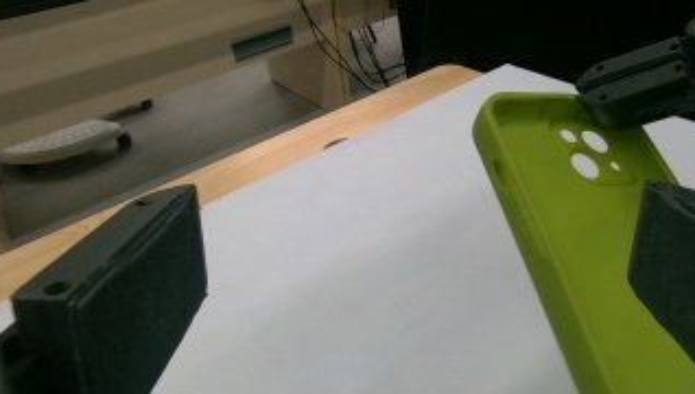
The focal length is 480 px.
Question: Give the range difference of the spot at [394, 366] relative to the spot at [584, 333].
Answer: I'd say 145 mm.

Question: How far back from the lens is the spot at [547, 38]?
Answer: The spot at [547, 38] sits about 1354 mm away.

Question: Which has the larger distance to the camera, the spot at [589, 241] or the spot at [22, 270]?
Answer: The spot at [22, 270] is the farther one.

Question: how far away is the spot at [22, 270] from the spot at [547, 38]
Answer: Close to 1383 mm.

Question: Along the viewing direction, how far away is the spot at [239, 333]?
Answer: 312 mm.

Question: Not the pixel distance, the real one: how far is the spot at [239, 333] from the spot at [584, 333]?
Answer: 230 mm or so.

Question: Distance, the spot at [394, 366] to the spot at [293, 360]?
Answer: 61 mm

